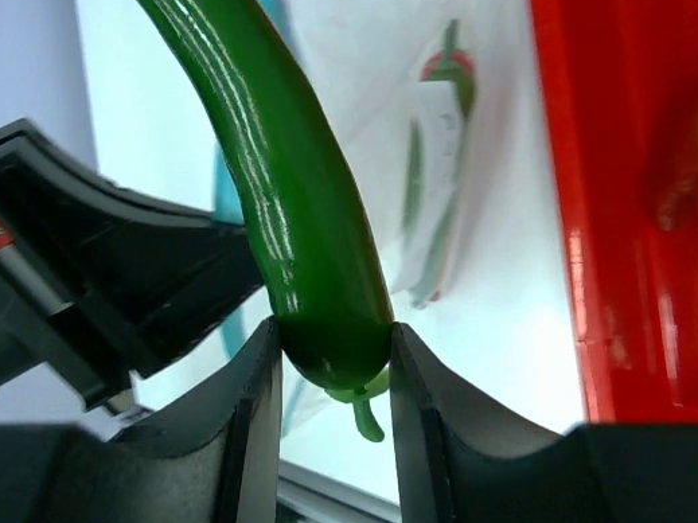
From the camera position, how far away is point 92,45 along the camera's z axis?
27.86 inches

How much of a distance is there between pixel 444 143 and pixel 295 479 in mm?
367

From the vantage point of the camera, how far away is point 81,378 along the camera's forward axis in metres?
0.186

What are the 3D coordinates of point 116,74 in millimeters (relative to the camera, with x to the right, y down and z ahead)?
(-301, -241, 674)

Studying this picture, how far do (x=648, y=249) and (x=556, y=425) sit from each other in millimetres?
129

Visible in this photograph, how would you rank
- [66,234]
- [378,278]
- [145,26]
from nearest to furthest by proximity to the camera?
[378,278], [66,234], [145,26]

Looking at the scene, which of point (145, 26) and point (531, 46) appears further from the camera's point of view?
point (145, 26)

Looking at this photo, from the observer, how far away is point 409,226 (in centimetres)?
39.4

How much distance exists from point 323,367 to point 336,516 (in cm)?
41.8

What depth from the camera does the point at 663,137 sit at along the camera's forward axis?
10.29 inches

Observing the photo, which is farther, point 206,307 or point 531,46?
point 531,46

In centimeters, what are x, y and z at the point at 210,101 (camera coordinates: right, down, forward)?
(-3.1, -3.6, 11.8)

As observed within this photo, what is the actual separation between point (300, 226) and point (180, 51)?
0.046m

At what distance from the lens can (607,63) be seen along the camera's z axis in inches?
9.94

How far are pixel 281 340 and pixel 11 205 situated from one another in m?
0.101

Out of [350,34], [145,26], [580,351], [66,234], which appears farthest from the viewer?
[145,26]

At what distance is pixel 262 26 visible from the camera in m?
0.113

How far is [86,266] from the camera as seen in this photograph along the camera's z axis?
0.186 meters

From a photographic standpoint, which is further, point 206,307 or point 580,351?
point 580,351

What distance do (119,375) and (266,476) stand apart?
0.113 metres

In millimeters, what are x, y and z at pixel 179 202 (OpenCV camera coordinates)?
(-197, -69, 610)

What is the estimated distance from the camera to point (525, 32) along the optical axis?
317 mm

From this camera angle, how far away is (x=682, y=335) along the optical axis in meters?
0.276
